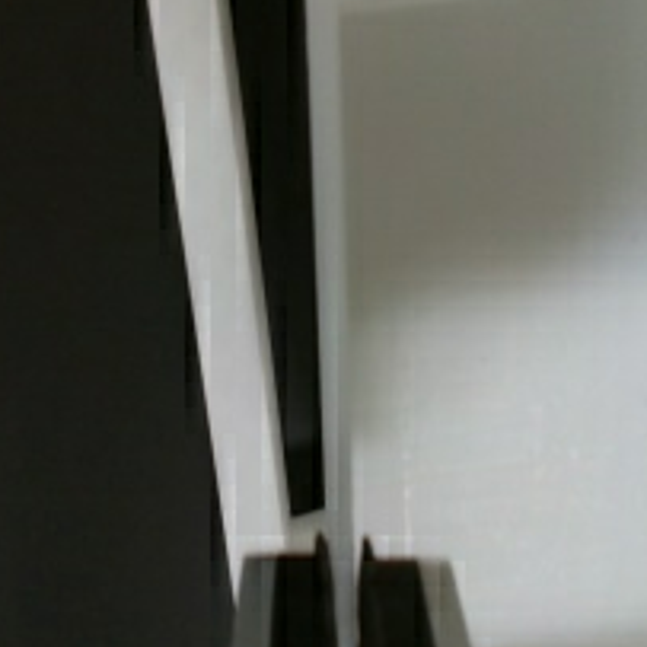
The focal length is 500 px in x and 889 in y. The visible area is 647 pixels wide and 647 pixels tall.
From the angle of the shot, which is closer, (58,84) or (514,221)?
(514,221)

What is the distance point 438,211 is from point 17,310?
0.159 m

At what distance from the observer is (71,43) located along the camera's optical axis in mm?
179

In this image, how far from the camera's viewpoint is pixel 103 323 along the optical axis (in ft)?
0.639

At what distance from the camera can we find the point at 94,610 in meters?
0.213

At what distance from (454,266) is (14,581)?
0.633ft

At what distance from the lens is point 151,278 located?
0.193 meters

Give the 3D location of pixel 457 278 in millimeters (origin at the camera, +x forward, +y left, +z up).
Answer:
(146, -39, 7)

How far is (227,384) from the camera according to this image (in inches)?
6.99

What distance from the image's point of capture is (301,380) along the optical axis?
0.642ft

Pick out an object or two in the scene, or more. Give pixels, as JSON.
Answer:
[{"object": "white casing wall", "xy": [482, 294]}]

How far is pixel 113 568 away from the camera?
0.691 feet

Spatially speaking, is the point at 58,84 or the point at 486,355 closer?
the point at 486,355

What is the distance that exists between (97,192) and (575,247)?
162 millimetres

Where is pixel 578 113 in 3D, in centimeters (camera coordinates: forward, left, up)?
(14.1, -7.0, 3.3)

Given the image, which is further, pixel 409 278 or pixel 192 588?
pixel 192 588

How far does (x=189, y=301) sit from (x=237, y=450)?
0.039 m

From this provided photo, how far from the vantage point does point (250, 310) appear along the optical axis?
0.174m
